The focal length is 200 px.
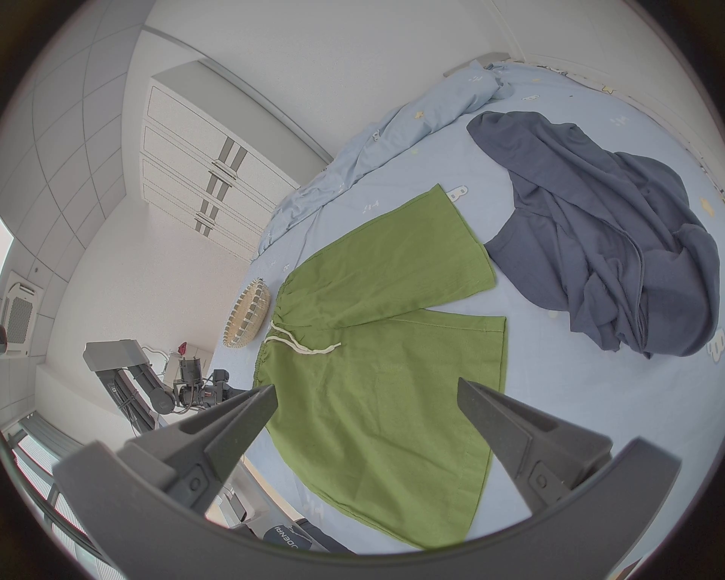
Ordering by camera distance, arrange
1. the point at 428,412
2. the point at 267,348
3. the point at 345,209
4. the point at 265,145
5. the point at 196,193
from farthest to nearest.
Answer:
the point at 196,193 → the point at 265,145 → the point at 345,209 → the point at 267,348 → the point at 428,412

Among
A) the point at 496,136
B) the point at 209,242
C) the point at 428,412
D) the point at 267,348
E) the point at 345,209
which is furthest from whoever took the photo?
the point at 209,242

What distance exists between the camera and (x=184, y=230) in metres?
1.782

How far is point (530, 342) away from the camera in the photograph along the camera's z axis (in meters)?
0.152

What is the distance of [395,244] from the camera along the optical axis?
349 millimetres

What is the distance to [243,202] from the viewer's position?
57.76 inches

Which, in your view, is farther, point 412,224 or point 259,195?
point 259,195

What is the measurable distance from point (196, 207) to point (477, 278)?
239.7 cm

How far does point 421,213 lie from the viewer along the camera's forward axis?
0.342m

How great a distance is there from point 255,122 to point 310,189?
3.318 ft

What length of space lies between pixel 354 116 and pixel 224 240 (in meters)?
1.904

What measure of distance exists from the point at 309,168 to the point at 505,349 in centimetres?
172.0

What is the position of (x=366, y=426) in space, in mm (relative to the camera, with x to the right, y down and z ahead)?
(6, 172, 218)

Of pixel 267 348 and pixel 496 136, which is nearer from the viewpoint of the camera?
pixel 496 136

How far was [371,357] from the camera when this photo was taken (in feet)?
0.883

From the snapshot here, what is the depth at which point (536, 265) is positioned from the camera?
6.53 inches

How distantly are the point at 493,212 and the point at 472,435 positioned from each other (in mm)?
286

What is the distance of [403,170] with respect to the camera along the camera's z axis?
0.468m

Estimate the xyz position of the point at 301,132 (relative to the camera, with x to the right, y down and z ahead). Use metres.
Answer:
(-0.510, -1.337, 1.341)

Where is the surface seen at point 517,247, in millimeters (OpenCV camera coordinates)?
(187, -52, 194)

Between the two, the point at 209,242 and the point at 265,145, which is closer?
the point at 265,145

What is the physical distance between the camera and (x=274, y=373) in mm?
359

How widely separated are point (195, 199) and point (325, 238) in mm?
1880
